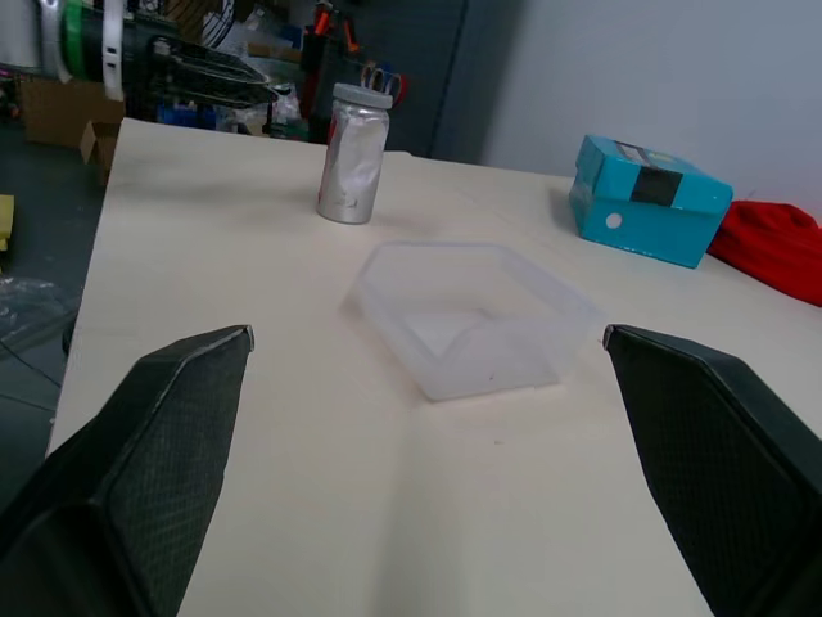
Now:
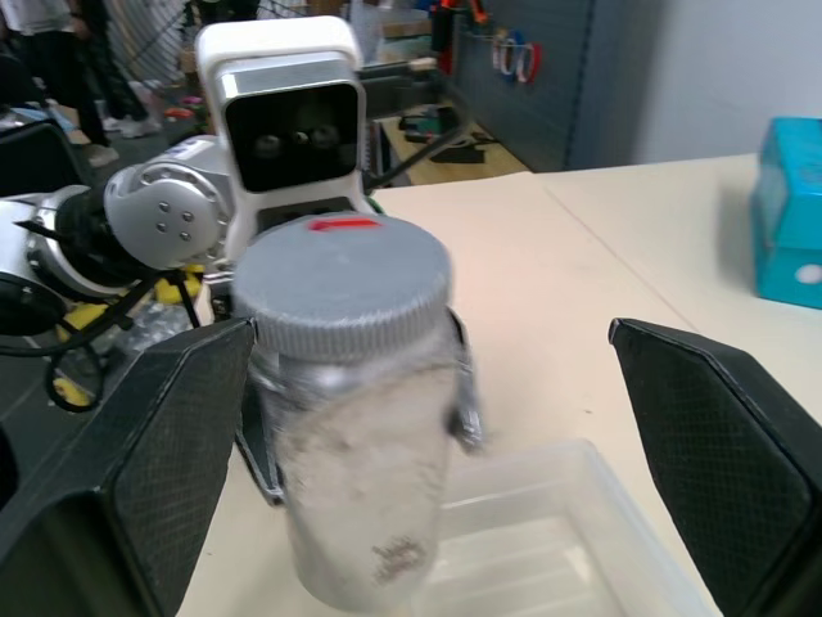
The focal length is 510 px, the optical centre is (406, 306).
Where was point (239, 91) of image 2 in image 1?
out of view
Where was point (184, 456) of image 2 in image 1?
on the gripper
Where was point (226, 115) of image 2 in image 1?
out of view
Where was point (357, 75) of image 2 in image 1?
out of view
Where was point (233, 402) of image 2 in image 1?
on the gripper
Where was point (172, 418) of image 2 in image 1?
on the gripper
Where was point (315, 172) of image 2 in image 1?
out of view
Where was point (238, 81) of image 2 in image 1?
out of view
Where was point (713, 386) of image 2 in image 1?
on the gripper
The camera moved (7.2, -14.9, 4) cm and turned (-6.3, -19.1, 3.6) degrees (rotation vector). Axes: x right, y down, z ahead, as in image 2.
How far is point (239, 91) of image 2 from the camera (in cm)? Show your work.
Same point in image 1: out of view, so can't triangulate
Depth ≈ 14.8 cm
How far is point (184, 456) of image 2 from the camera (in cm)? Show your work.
Same point in image 1: it moves with the camera, so can't triangulate
Depth ≈ 6.9 cm
